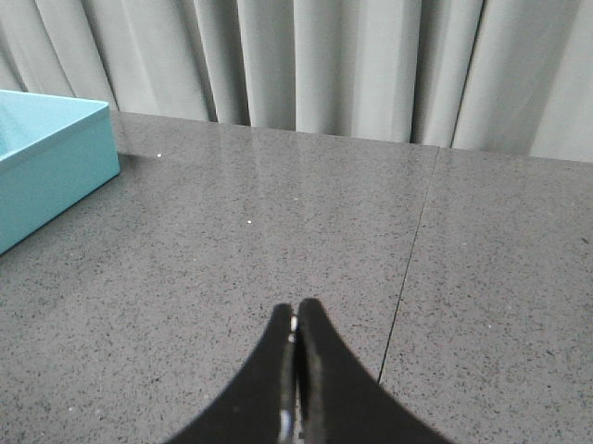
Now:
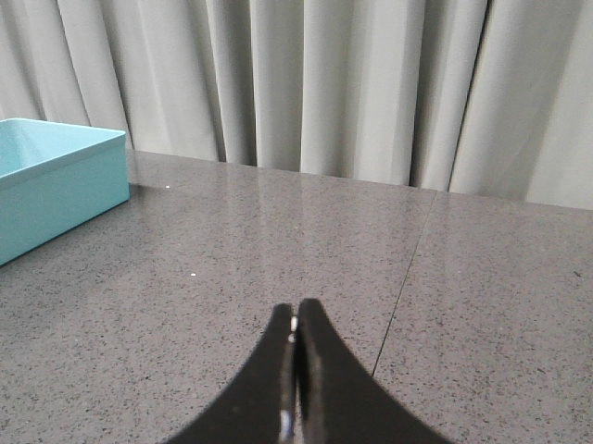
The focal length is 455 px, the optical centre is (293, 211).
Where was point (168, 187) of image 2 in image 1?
[159, 155]
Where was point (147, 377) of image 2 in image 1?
[158, 379]
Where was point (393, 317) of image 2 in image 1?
[400, 300]
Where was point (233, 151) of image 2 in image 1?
[224, 109]
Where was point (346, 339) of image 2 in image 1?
[354, 327]
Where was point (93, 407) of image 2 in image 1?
[106, 414]
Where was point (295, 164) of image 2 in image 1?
[290, 121]
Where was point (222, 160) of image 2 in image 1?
[213, 120]
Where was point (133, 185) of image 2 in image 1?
[123, 155]
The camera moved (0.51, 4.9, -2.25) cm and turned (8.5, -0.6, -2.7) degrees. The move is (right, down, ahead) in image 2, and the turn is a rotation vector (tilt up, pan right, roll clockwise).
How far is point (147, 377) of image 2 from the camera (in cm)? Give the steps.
Match in image 1: (158, 379)
Lens distortion: small
Corrected for the turn = (158, 379) rotated by (-8.5, 0.6, 2.7) degrees = (144, 453)
Disparity in y = 453 - 377 = 76 px
Pixels from centre = 453 - 211 = 242 px
Depth = (focal length * move down - pixels from centre * move ahead) / disparity = (455 * 4.9 - 242 * (-2.25)) / 76 = (2229.5 - (-544.5)) / 76 = 2774 / 76 = 36.5 cm
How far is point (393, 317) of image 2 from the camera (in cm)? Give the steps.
Match in image 1: (400, 300)
Lens distortion: small
Corrected for the turn = (400, 300) rotated by (-8.5, 0.6, 2.7) degrees = (404, 378)
Disparity in y = 378 - 317 = 61 px
Pixels from centre = 378 - 211 = 167 px
Depth = (focal length * move down - pixels from centre * move ahead) / disparity = (455 * 4.9 - 167 * (-2.25)) / 61 = (2229.5 - (-375.75)) / 61 = 2605.25 / 61 = 42.7 cm
